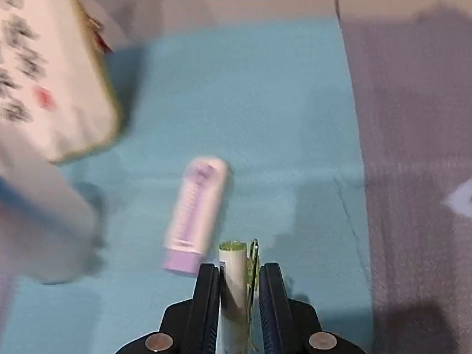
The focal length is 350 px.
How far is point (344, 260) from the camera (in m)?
0.19
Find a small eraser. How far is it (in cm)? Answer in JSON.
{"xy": [188, 237], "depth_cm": 20.2}
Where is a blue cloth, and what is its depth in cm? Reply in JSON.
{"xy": [261, 100], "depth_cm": 27.1}
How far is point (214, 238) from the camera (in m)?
0.21
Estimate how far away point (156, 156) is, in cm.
26.4
